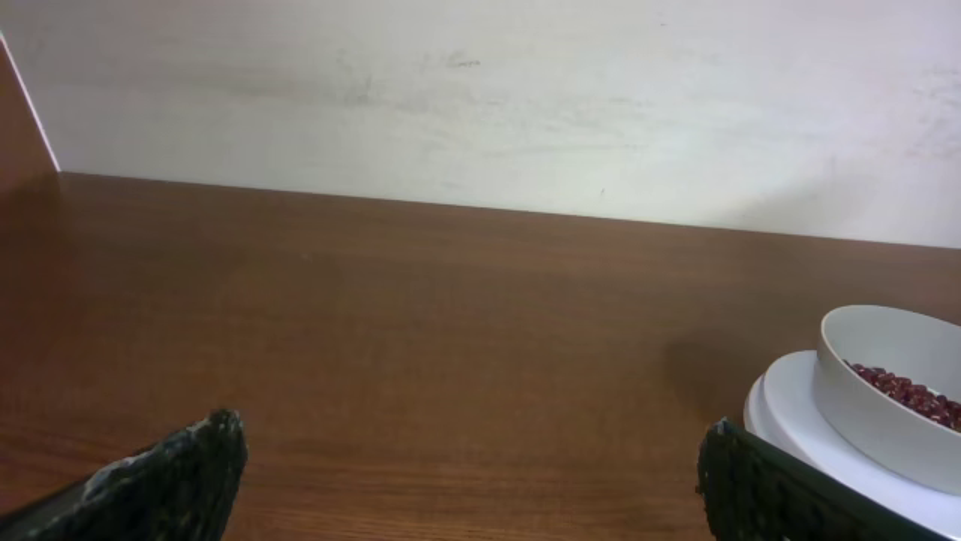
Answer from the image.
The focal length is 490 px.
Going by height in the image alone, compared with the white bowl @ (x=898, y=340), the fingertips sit lower.
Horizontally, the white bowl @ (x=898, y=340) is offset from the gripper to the right.
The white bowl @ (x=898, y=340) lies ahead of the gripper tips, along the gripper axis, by 7.4 in.
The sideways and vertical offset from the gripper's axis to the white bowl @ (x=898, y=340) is 10.6 in to the right and 4.1 in down.
